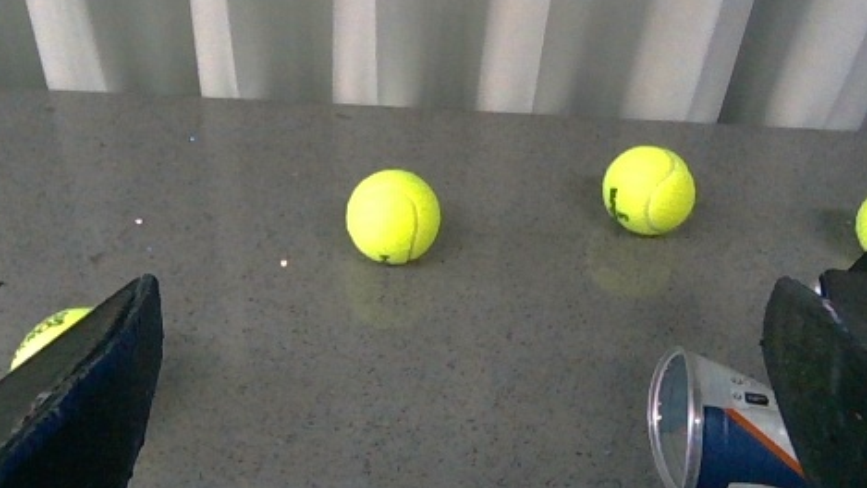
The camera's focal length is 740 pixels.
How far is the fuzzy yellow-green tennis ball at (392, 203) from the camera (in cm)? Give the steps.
True span ≈ 6.5 cm
Opposite edges: (392, 170), (392, 263)
Apparent span = 263 − 170 = 93 px
Depth = focal length × true span / apparent span = 740 × 6.5 / 93 = 51.7 cm
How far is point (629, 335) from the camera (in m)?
0.490
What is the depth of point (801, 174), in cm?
67.9
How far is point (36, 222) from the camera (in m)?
0.560
